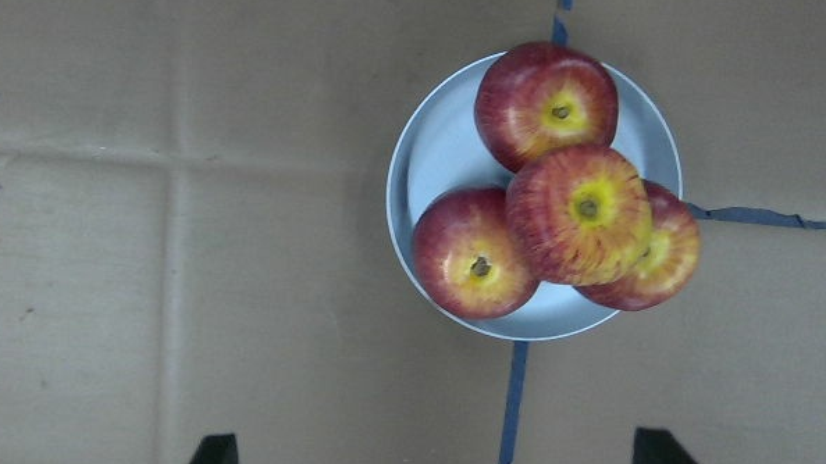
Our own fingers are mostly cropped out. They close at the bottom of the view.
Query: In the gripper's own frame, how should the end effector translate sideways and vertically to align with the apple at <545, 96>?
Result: Right by 7.1 centimeters, up by 10.1 centimeters
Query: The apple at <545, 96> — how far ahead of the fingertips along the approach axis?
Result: 19.1 centimeters
